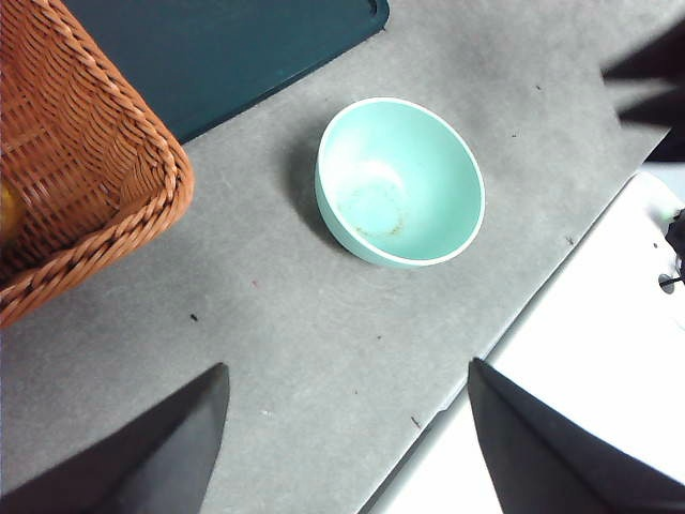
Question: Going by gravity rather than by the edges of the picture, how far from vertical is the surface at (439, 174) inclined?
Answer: 20 degrees

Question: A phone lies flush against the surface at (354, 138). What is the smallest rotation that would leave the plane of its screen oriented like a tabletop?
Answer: 72 degrees

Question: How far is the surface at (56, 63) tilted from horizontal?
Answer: 67 degrees

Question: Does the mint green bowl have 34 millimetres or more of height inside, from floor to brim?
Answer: yep

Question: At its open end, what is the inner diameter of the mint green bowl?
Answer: 113 millimetres

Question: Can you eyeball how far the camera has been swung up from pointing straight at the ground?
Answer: 27 degrees

